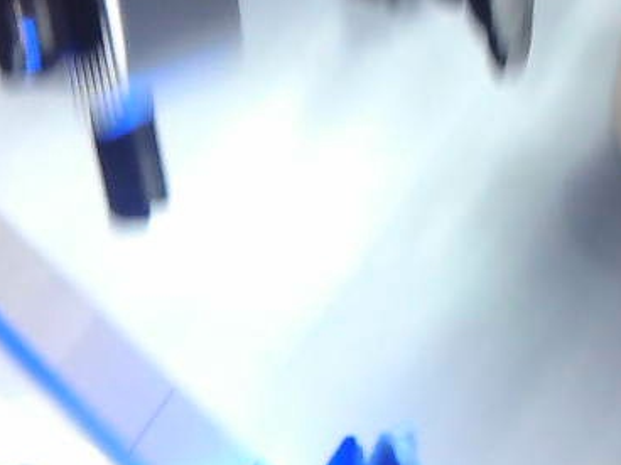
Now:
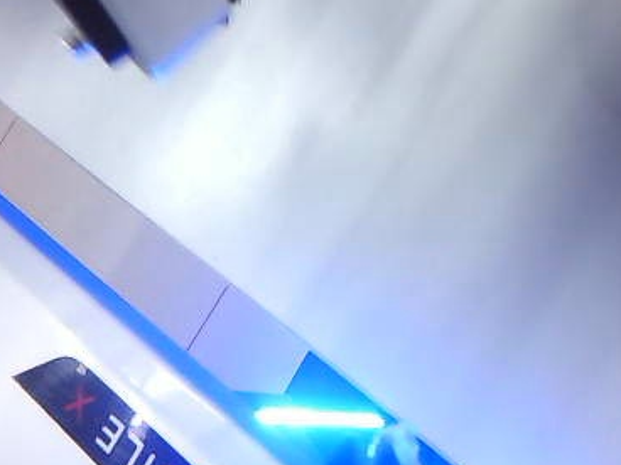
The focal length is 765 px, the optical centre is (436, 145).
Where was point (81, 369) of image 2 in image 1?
out of view
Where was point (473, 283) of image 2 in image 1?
[446, 435]
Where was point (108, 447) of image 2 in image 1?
out of view
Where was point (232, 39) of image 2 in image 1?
[222, 153]
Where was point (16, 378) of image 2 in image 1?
out of view
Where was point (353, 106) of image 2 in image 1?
[338, 235]
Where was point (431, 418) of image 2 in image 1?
out of view
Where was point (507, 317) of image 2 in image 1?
out of view
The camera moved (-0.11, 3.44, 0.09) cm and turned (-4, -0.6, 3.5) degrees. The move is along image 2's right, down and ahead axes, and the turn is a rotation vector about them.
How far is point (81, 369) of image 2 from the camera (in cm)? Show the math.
In image 1: out of view, so can't triangulate
Estimated depth ≈ 33.9 cm
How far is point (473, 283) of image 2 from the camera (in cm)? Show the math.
In image 1: (446, 435)
Lens distortion: small
With the camera's turn undone = (446, 435) rotated by (4, 0.6, -3.5) degrees = (469, 374)
Parallax in y = 374 − 283 = 91 px
Pixels from centre = 374 − 145 = 229 px
Depth = (focal length × move down − pixels from centre × move ahead) / parallax = (765 × 3.44 − 229 × 0.09) / 91 = (2631.6 − 20.61) / 91 = 2610.99 / 91 = 28.7 cm
